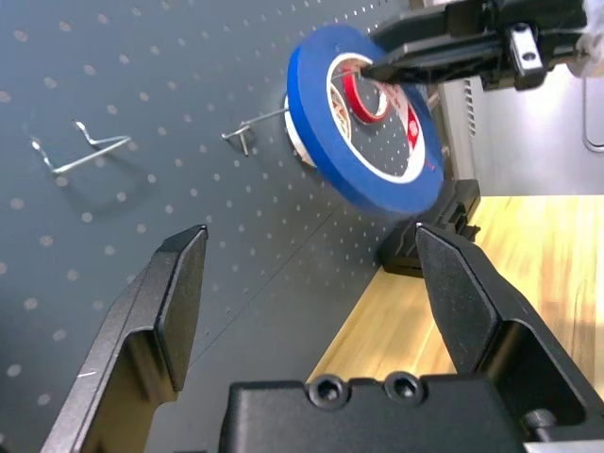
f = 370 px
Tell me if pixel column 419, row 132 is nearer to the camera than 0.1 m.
no
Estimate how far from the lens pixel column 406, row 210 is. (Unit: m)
~0.225 m
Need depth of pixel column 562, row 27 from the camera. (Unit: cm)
~21.5 cm
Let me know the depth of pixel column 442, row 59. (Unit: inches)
~9.3 in
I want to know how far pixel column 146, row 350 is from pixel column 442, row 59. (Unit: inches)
~9.4 in
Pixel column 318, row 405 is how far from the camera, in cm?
~5.9 cm
